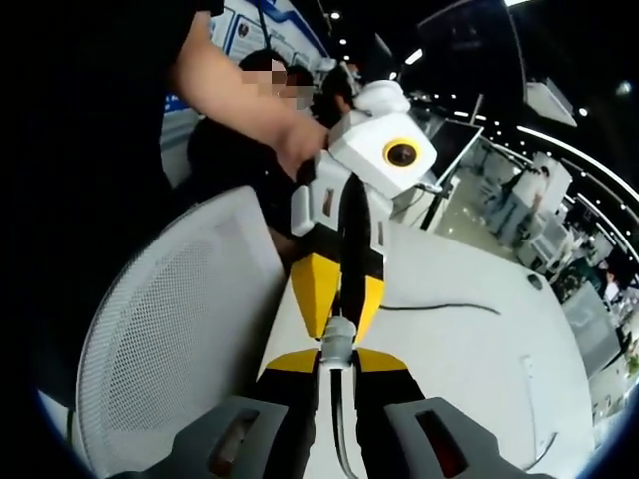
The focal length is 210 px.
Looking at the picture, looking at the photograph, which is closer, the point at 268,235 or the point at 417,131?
the point at 417,131

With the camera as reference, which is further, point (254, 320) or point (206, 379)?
point (254, 320)

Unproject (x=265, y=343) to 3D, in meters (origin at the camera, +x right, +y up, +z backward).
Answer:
(-0.099, -0.149, -0.293)

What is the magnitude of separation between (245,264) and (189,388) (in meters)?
0.205

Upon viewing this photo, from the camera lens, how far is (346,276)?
151 mm

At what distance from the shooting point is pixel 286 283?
1.304ft

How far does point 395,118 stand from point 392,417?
0.156 m

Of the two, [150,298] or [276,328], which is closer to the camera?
[150,298]

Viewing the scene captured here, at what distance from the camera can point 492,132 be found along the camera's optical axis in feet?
10.718

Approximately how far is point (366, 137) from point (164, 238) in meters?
0.224

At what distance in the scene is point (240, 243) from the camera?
300mm

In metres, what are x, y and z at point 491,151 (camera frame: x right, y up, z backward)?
(3.748, 2.226, -3.405)

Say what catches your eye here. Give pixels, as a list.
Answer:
- pale cable (340, 424)

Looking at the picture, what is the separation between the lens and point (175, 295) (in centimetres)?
19.1

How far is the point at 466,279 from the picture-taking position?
0.488 metres

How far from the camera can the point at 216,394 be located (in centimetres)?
19.2

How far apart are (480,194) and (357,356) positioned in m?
4.941

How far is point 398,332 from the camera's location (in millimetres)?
330
